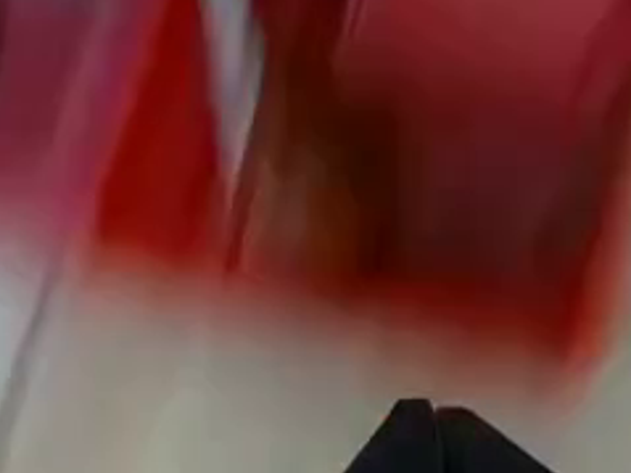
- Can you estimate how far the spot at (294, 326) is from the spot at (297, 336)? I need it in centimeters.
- 0.3 centimeters.
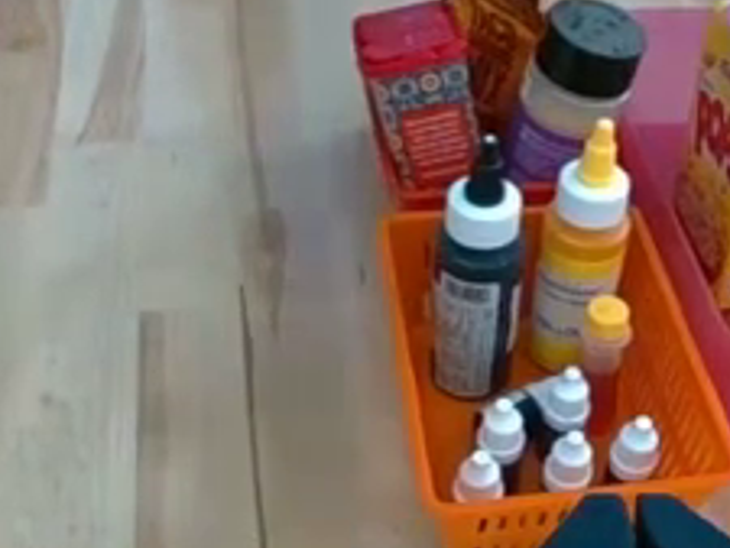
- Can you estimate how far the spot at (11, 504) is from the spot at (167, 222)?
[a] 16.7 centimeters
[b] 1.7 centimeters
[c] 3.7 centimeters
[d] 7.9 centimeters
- [a]
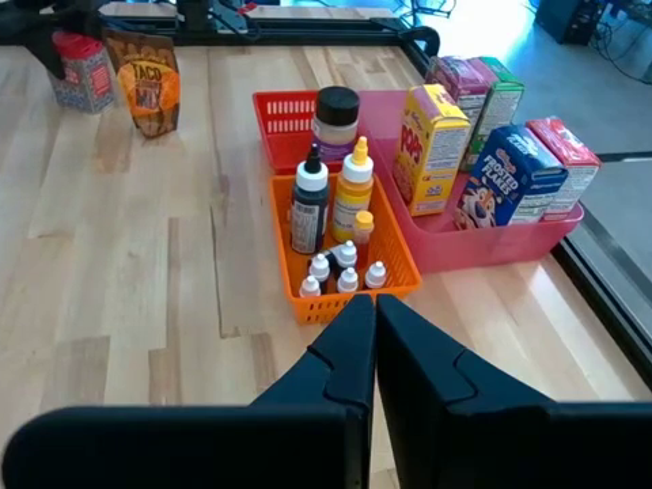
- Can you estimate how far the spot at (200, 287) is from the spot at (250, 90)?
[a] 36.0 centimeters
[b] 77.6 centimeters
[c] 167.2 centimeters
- [a]
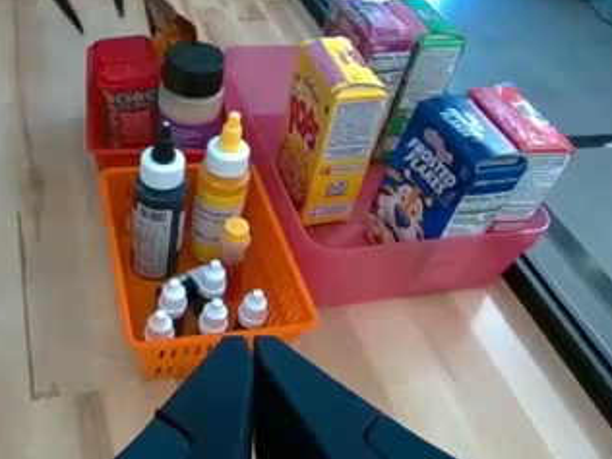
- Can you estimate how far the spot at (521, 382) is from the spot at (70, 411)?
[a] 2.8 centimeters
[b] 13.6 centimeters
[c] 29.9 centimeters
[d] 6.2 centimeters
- [c]
